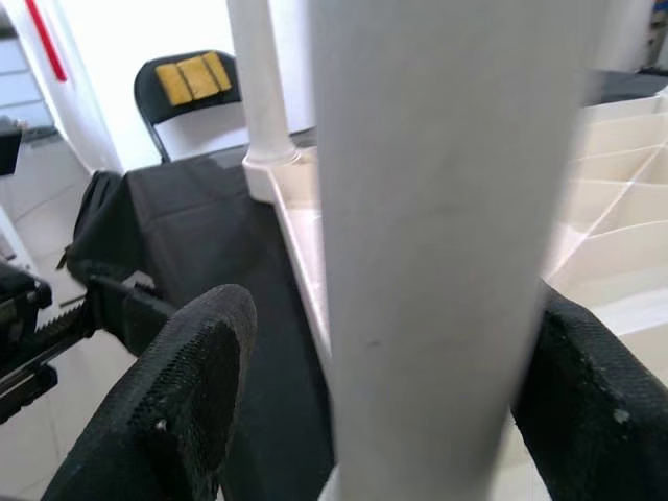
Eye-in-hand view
> In the actual world, the spot at 295,452 is how far from the spot at 332,259?
roughly 0.155 m
> How far is the spot at 460,471 from where the picture was taken?
roughly 0.075 m
> In this picture, how far from the camera is the spot at 474,476?
roughly 0.077 m
> What's the camera depth reading for the spot at 332,259?
roughly 0.063 m
> Work out how far the spot at 540,378 is from the spot at 204,470.
roughly 0.056 m
> What is the distance between the camera and the spot at 570,350?
roughly 0.065 m
